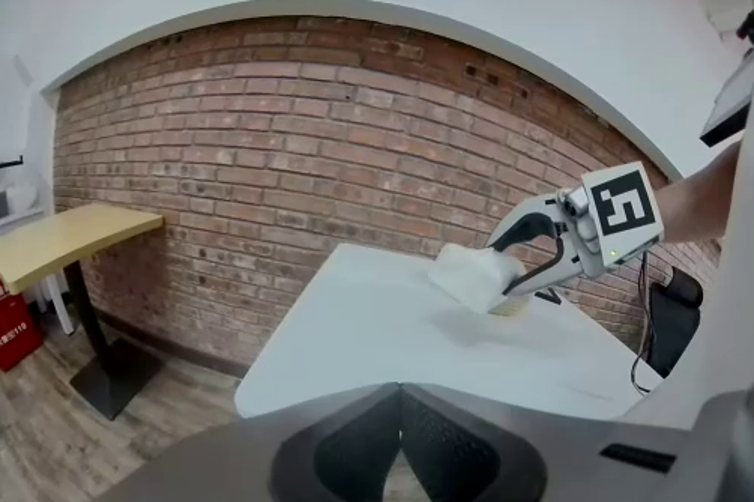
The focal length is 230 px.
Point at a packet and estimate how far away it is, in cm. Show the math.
Pixel: (472, 278)
Endpoints: (428, 272), (510, 284)
Apparent span = √((510 - 428)² + (284 - 272)²) = 83 px
Real span ≈ 10.3 cm
Depth = focal length × real span / apparent span = 230 × 10.3 / 83 = 28.5 cm
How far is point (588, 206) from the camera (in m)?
0.186
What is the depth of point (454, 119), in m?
0.611
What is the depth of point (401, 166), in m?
0.655
